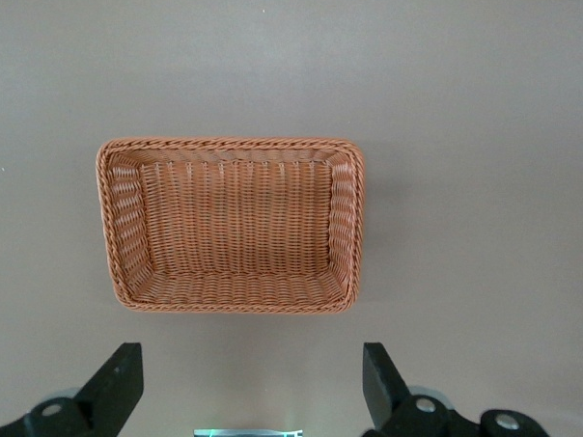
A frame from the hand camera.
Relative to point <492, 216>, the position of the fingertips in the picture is lower.
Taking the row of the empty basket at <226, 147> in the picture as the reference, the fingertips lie below it.
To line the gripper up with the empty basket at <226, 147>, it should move 5.4 cm to the left and 11.3 cm up.
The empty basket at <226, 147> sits 46.7 cm from the camera.
